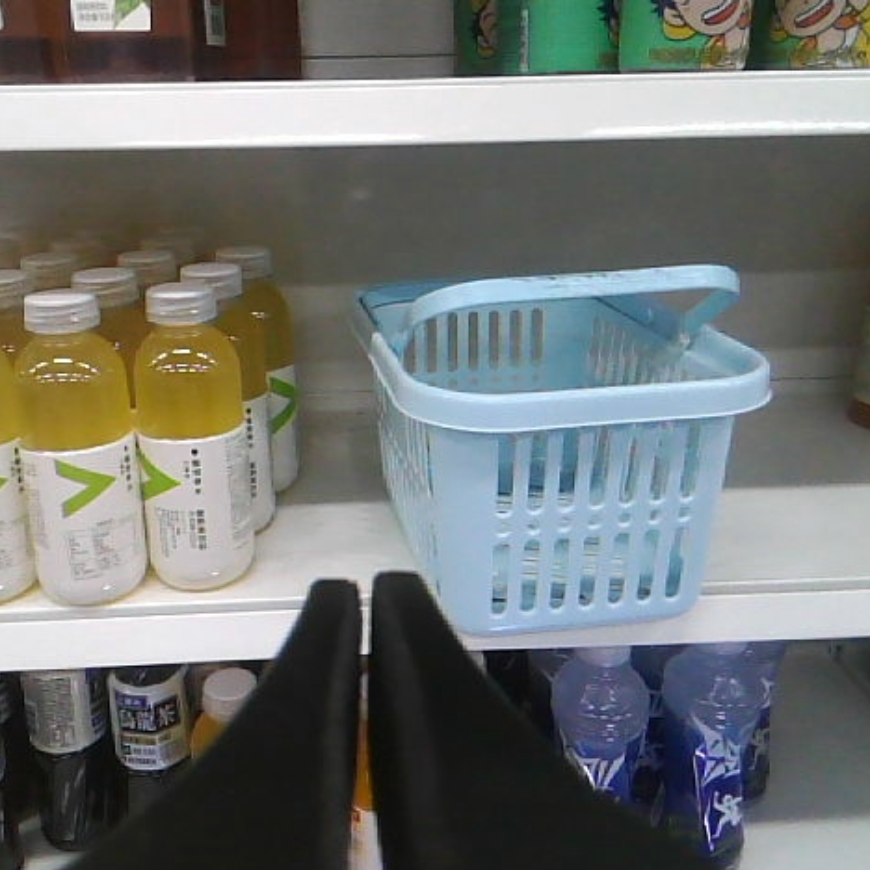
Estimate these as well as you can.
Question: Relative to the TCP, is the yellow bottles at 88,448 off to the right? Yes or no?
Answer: No.

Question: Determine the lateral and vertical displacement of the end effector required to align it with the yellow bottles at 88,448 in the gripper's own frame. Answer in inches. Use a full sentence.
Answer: To center the yellow bottles at 88,448 on the tool axis, the gripper moves 5.8 in left and 5.5 in down.

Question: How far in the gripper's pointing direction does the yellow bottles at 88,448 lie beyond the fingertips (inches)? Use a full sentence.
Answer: Along the tool axis, the yellow bottles at 88,448 sit beyond the tool tip by 14.8 in.

